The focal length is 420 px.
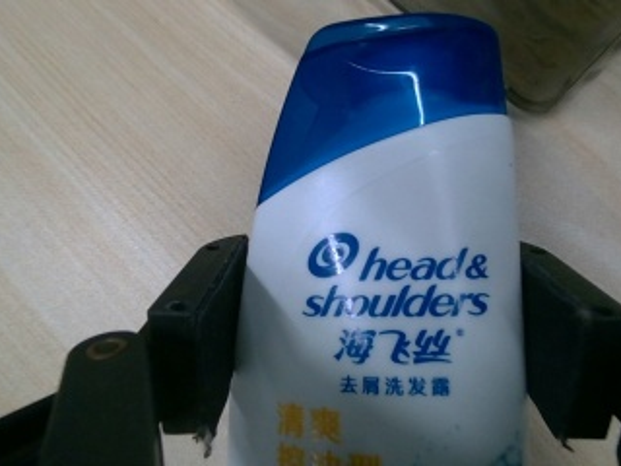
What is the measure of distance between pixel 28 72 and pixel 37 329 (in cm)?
8.1

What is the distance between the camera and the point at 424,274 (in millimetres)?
66

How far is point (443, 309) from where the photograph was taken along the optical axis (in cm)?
6.5

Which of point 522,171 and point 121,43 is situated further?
point 121,43

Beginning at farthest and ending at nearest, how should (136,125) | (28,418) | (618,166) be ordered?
(136,125)
(618,166)
(28,418)

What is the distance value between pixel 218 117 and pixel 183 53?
25 mm

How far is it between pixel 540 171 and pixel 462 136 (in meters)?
0.057

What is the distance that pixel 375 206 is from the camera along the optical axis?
0.070m

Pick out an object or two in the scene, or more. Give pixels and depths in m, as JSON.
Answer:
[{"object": "white blue-capped plastic shampoo bottle", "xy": [383, 241], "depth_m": 0.068}, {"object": "brown tub", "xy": [540, 47], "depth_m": 0.090}]

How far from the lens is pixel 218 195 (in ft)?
0.404

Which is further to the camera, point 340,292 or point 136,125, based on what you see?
point 136,125

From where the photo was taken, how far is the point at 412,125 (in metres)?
0.070

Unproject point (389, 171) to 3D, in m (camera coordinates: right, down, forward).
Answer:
(0.013, -0.010, 0.070)

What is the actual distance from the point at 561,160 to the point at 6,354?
0.544ft

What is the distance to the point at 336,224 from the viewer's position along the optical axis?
0.071 m

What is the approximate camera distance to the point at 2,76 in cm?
13.9

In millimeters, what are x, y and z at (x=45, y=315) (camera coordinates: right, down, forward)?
(-76, 24, 124)

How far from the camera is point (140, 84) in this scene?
13.2 cm
